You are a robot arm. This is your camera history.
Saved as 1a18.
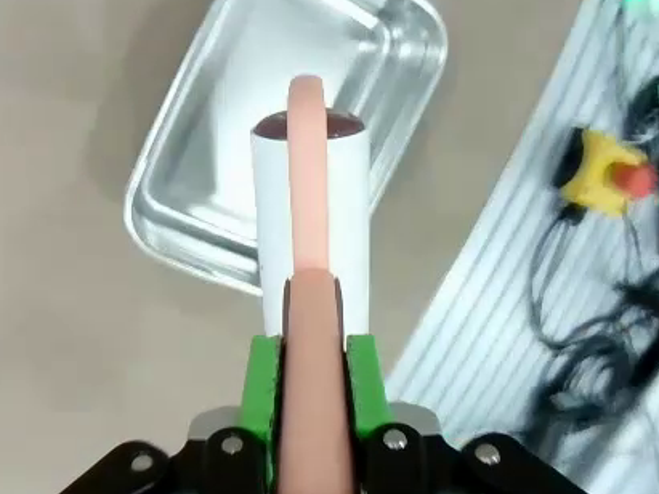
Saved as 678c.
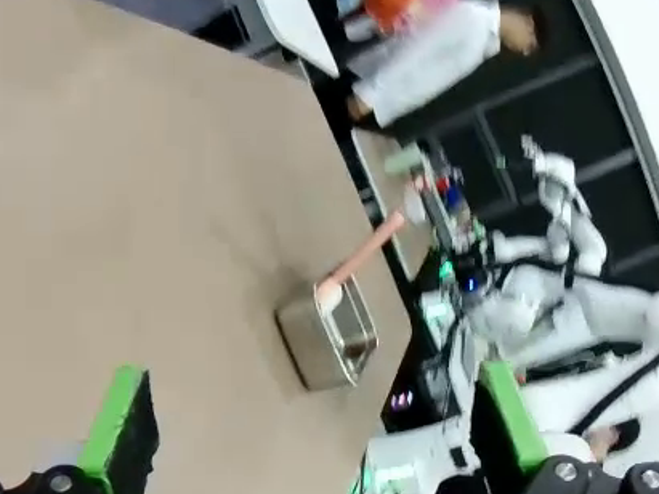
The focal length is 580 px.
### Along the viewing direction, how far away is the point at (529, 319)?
129.6 cm

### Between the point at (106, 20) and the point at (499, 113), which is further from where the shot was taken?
The point at (499, 113)

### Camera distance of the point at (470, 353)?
239.0 cm

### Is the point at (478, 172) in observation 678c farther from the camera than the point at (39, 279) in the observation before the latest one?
Yes

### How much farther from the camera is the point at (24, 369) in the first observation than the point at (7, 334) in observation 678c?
4.5 cm

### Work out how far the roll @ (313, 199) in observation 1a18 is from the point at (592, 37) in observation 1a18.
56.6 cm

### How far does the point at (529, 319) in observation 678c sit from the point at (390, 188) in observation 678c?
118.5 cm

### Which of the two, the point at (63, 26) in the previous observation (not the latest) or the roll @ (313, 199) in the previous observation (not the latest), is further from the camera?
The point at (63, 26) in the previous observation (not the latest)

